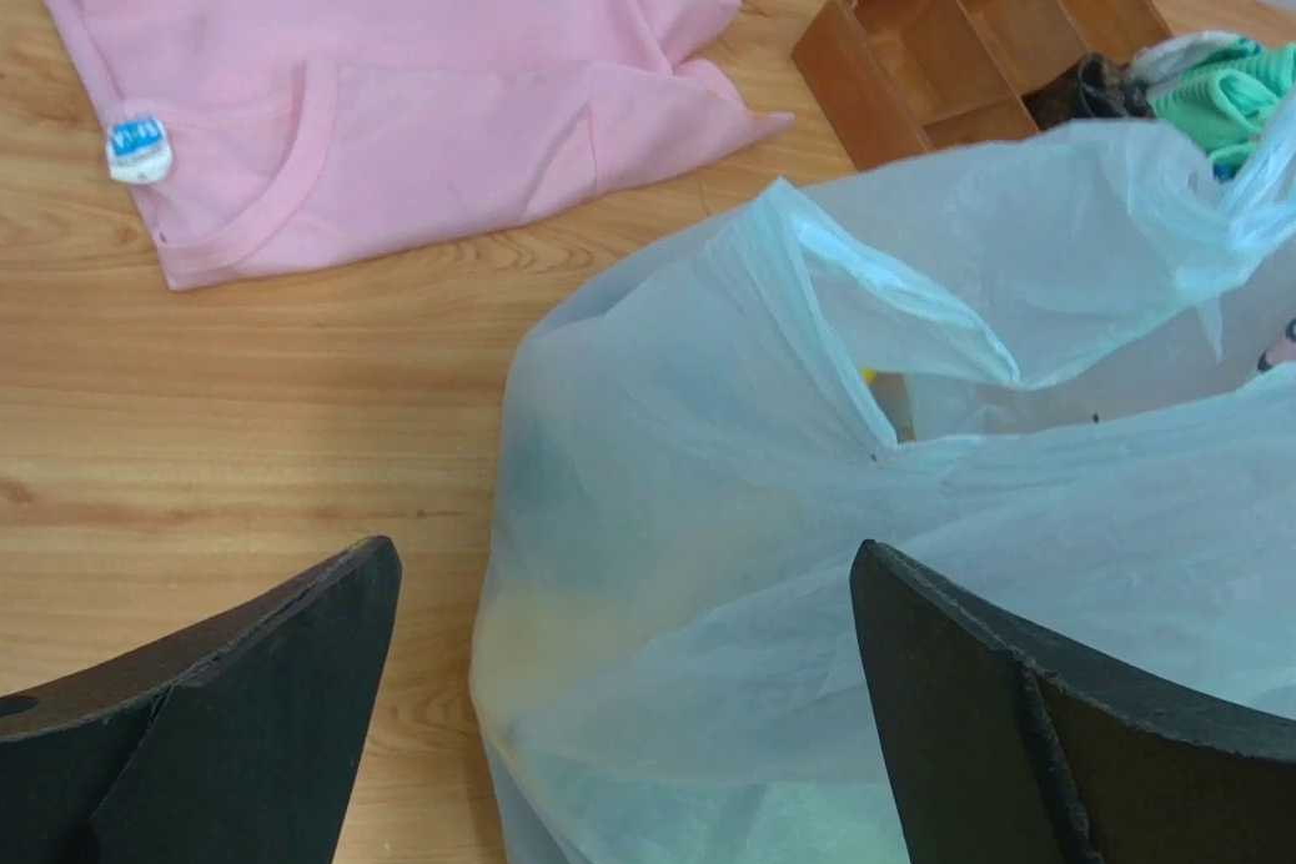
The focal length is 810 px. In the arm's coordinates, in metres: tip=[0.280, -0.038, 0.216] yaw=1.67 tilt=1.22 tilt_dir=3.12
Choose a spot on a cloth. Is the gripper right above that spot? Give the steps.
Cloth: pixel (386, 126)
Spot straight below the gripper: (495, 639)
Error right in the picture ≈ -0.059 m
Error up in the picture ≈ 0.231 m
Picture right, in the arm's axes = (cos(yaw), sin(yaw)) = (cos(1.67), sin(1.67)) = (-0.099, 0.995)
Picture up, in the arm's axes = (-sin(yaw), cos(yaw)) = (-0.995, -0.099)
Move = error right × picture right + error up × picture up = -0.059 × (-0.099, 0.995) + 0.231 × (-0.995, -0.099) = (-0.224, -0.082) m
New position = tip + move = (0.280, -0.038) + (-0.224, -0.082) = (0.056, -0.120) m
Length of the move = √((-0.224)² + (-0.082)²) = 0.239 m
Lined up (within 0.02 m)? 0.239 ≥ 0.02, so no
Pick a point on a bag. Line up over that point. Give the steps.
Bag: pixel (1046, 272)
Spot straight below the gripper: (495, 639)
Error right in the picture ≈ 0.138 m
Error up in the picture ≈ 0.100 m
Picture right, in the arm's axes = (cos(yaw), sin(yaw)) = (cos(1.67), sin(1.67)) = (-0.099, 0.995)
Picture up, in the arm's axes = (-sin(yaw), cos(yaw)) = (-0.995, -0.099)
Move = error right × picture right + error up × picture up = 0.138 × (-0.099, 0.995) + 0.100 × (-0.995, -0.099) = (-0.113, 0.127) m
New position = tip + move = (0.280, -0.038) + (-0.113, 0.127) = (0.167, 0.089) m
Length of the move = √((-0.113)² + 0.127²) = 0.170 m
Lined up before the move (within 0.02 m)? 0.170 ≥ 0.02, so no
